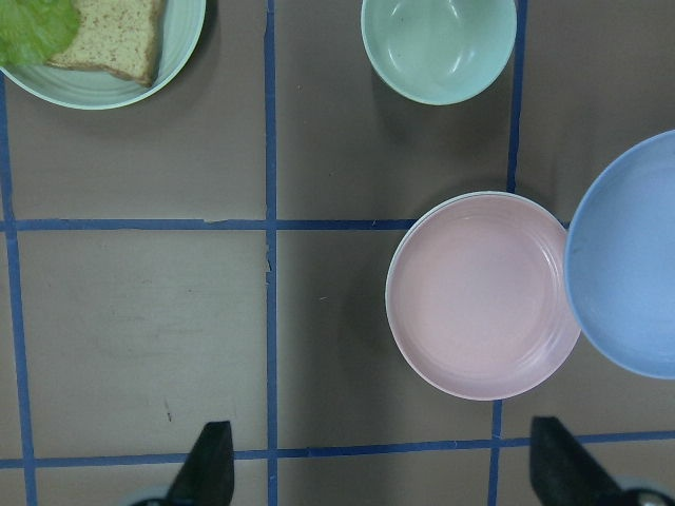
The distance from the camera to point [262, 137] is 47.1 centimetres.
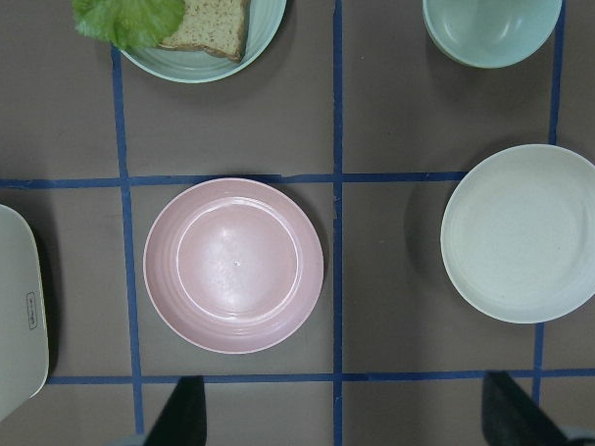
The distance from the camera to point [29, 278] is 50.9 centimetres.
